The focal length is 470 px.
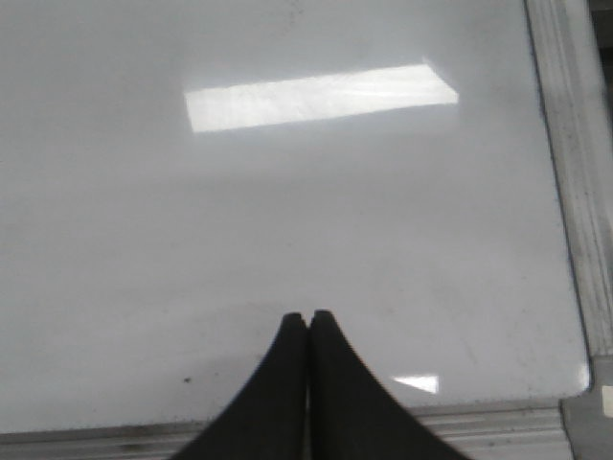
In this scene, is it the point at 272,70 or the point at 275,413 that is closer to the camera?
the point at 275,413

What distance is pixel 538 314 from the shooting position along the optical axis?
155mm

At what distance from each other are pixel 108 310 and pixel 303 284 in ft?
0.210

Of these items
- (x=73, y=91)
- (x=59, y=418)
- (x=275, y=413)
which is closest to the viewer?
(x=275, y=413)

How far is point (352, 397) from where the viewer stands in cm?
7.7

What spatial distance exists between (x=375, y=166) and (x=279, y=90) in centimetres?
4.4

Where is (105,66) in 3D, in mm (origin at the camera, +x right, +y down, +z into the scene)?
(-73, -55, 168)

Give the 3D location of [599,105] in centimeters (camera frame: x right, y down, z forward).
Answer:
(9.9, -3.9, 16.1)

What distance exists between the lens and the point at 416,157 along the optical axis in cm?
16.8

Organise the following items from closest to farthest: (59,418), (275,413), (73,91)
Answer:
(275,413) < (59,418) < (73,91)

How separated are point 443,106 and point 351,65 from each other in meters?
0.037

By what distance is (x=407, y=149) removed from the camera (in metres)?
0.168

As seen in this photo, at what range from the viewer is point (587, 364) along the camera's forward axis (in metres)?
0.152

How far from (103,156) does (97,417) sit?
0.278 ft

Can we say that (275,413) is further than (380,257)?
No

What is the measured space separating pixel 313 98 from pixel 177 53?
0.052m

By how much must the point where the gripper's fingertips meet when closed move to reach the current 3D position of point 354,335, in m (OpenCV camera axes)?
(0.014, 0.006, 0.036)

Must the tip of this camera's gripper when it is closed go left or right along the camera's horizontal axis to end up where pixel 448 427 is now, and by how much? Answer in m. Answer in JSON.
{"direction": "right", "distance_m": 0.043}

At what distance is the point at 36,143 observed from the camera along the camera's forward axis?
0.163m

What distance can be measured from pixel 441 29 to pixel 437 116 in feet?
0.109

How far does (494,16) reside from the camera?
0.572 feet

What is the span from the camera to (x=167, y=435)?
146 mm

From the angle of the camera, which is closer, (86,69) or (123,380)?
(123,380)

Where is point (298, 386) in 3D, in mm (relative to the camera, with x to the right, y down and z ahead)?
(-2, 29, 81)

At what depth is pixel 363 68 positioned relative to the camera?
173 mm

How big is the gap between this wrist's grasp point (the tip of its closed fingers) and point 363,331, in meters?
0.040

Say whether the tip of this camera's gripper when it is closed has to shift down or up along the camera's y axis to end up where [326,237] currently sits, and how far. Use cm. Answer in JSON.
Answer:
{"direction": "up", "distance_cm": 2.6}
